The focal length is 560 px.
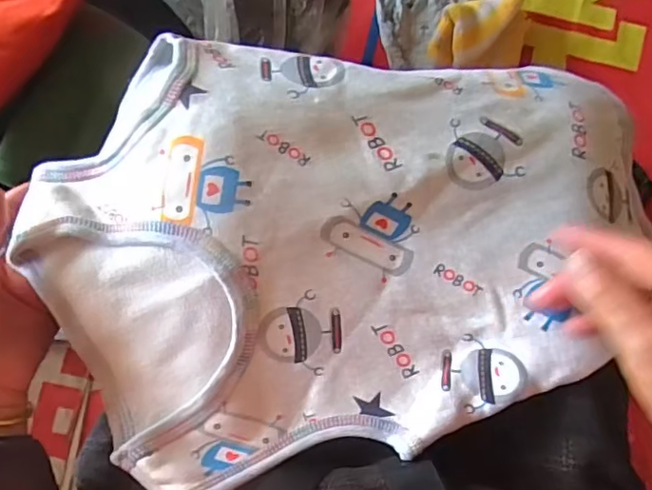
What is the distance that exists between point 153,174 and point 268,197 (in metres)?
0.068

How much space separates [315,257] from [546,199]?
0.483 feet

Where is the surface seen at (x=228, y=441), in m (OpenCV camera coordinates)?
(-0.059, 0.119, 0.327)

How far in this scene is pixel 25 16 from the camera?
19.04 inches

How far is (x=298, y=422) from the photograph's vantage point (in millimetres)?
338

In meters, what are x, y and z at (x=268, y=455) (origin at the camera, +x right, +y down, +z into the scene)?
(-0.035, 0.128, 0.328)

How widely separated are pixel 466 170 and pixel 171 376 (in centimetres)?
21.7

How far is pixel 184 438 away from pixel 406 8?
73.6 cm

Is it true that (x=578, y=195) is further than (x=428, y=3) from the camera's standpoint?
No

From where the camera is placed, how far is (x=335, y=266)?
1.100 feet

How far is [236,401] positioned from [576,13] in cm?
81.5

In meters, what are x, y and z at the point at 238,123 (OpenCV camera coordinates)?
(-0.050, -0.068, 0.325)

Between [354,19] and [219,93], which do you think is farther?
[354,19]

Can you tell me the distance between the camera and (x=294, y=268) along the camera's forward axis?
33.1 cm

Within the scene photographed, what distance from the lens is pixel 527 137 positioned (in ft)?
1.147

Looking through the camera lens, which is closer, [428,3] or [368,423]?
[368,423]

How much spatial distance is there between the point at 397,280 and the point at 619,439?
0.563ft

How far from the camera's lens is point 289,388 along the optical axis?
0.337m

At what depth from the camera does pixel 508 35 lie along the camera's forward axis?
2.684 feet

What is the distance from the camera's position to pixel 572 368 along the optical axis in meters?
0.328

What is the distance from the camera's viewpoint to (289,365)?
0.335 m
